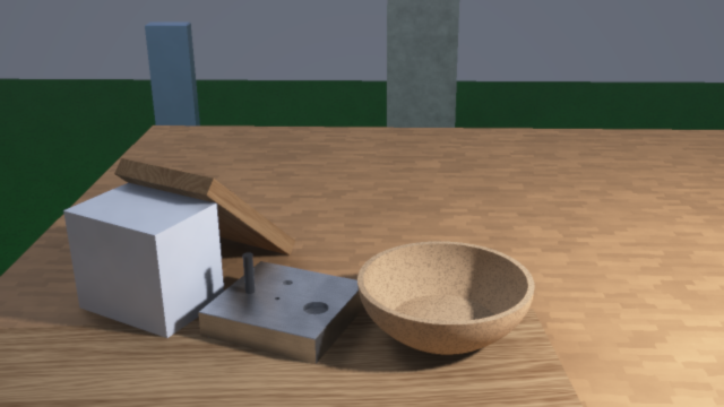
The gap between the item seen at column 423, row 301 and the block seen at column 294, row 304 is 11 mm.
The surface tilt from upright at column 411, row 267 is 27°.
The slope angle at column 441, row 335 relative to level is 75°.
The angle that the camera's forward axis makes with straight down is 67°.
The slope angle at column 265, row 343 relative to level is 90°.
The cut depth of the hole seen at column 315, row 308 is 5 mm.
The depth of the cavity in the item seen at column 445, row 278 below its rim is 36 mm.
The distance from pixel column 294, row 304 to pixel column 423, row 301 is 102 mm.
